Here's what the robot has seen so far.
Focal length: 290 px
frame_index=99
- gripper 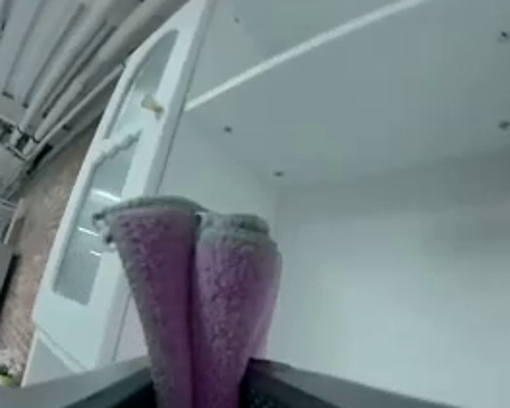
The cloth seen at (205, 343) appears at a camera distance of 8.6 centimeters.
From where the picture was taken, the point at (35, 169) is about 293.7 centimeters away.
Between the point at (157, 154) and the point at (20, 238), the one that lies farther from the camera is the point at (20, 238).
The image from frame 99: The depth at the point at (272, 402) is 7.7 centimeters.
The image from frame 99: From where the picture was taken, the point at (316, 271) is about 43.4 centimeters away.
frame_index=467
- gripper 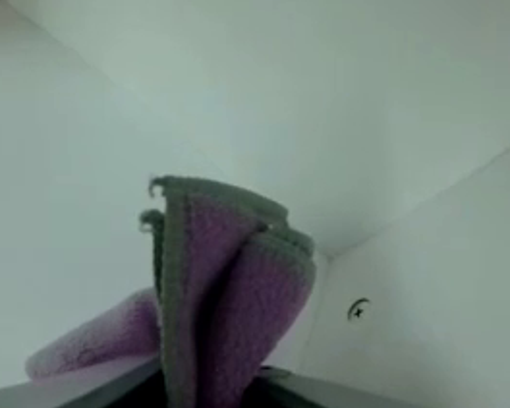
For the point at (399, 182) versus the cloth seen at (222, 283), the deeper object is the point at (399, 182).
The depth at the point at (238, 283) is 9.0 centimeters.
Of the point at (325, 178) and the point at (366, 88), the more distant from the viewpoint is the point at (325, 178).
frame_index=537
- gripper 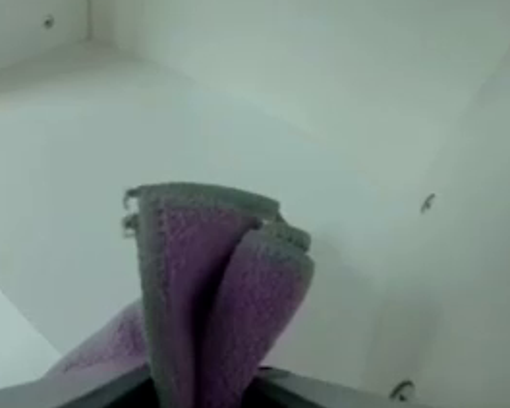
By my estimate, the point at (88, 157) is 18.3 centimeters from the camera.
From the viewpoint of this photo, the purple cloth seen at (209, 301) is 8.5 centimeters away.
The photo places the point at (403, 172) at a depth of 24.7 centimeters.
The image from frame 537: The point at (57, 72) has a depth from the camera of 23.4 centimeters.
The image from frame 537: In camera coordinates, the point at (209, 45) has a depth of 25.3 centimeters.
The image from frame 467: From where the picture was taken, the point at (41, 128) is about 14.3 centimeters away.
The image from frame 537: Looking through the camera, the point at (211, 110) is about 25.7 centimeters away.
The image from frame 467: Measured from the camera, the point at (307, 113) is 16.8 centimeters away.
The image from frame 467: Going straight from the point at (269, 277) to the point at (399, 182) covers 12.2 centimeters.
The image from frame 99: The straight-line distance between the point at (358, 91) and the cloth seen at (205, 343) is 29.2 centimeters.
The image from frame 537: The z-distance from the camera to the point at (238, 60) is 25.2 centimeters.
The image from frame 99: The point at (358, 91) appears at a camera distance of 29.6 centimeters.
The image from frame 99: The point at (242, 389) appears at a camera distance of 9.0 centimeters.
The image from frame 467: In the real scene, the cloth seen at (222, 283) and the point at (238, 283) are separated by 0.5 centimeters, point to point.
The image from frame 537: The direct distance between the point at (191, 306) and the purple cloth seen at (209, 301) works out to 0.6 centimeters.
